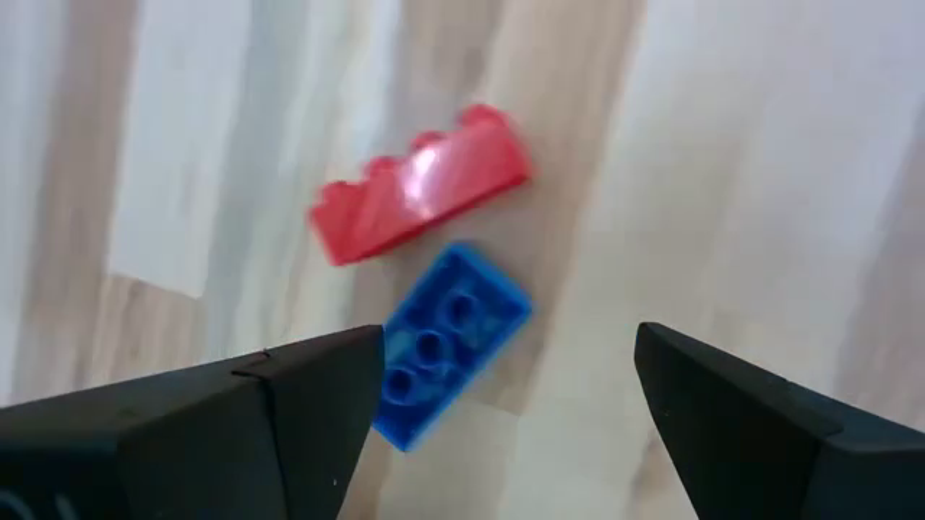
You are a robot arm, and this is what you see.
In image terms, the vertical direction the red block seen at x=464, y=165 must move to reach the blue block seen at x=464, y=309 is down.
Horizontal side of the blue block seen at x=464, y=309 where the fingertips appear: right
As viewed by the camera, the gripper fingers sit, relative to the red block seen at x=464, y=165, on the right.
